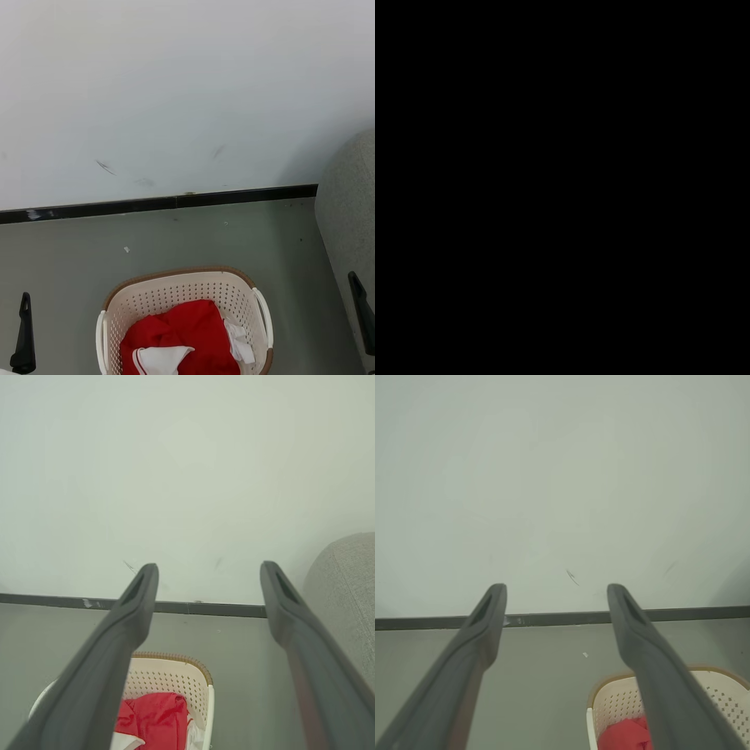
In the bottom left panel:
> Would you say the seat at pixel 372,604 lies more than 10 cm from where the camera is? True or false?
true
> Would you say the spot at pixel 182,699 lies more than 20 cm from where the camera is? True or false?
true
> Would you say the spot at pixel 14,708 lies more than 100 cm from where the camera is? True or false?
false
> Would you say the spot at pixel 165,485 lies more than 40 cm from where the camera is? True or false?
true
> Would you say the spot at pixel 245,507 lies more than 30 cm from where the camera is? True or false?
true
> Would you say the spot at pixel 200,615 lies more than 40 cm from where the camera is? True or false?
true
